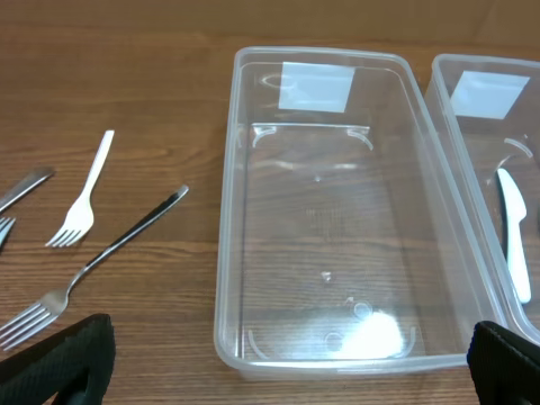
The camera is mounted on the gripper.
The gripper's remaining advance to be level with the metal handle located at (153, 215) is 0.252 meters.
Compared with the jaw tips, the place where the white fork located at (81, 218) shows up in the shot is higher.
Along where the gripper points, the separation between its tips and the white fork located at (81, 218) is 0.241 meters.
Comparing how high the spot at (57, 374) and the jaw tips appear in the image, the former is lower.
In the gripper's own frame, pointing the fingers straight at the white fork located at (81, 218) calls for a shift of 0.207 meters left and 0.098 meters down.
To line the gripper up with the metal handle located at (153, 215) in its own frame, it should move 0.140 meters left and 0.100 meters down.
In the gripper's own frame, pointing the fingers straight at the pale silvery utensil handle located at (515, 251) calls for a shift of 0.226 meters right and 0.134 meters down.
